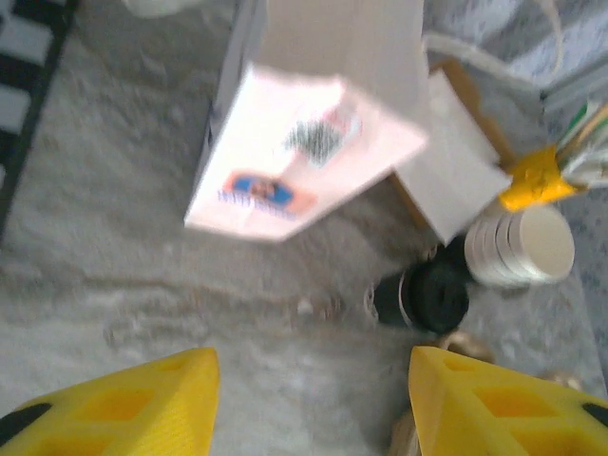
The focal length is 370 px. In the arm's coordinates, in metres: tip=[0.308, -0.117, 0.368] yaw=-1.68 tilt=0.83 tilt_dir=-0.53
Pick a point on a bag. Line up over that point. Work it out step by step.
Bag: at (304, 142)
Where the gripper would land: (180, 346)
Gap right in the image ≈ 0.044 m
Gap up in the image ≈ 0.133 m
Image right, in the arm's axes = (cos(yaw), sin(yaw)) = (cos(-1.68), sin(-1.68)) = (-0.109, -0.994)
Image up, in the arm's axes = (-sin(yaw), cos(yaw)) = (0.994, -0.109)
Move = gap right · image right + gap up · image up = 0.044 · (-0.109, -0.994) + 0.133 · (0.994, -0.109) = (0.127, -0.058) m
New position = tip + move = (0.308, -0.117) + (0.127, -0.058) = (0.435, -0.175) m
Length of the move = √(0.127² + (-0.058)²) = 0.140 m
Already lined up (within 0.02 m)? 0.140 ≥ 0.02, so no
